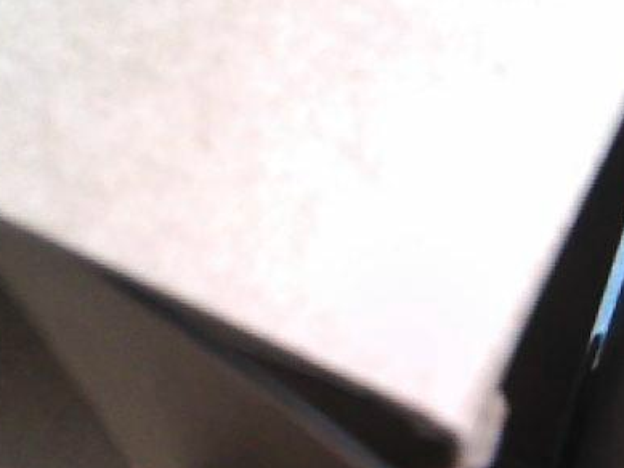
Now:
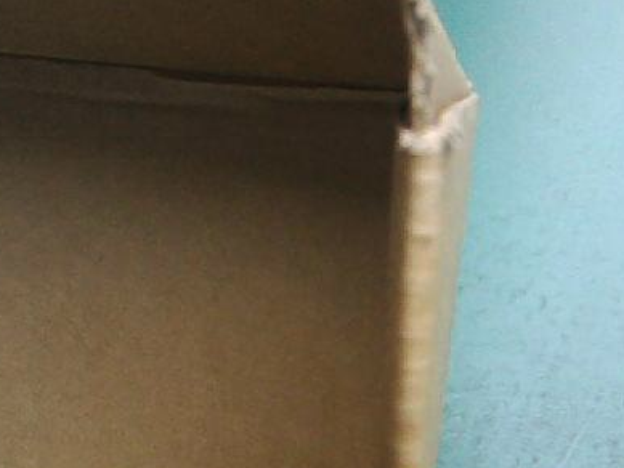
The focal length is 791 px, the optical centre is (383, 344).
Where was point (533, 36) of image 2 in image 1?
out of view
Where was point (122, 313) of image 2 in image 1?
out of view
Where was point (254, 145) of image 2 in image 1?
out of view
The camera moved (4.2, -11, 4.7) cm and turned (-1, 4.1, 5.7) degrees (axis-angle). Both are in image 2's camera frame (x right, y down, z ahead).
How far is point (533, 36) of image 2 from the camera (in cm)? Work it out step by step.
Match in image 1: out of view, so can't triangulate
Depth by eye ≈ 36.1 cm
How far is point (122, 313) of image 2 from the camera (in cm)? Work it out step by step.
Match in image 1: out of view, so can't triangulate
Depth by eye ≈ 18.6 cm
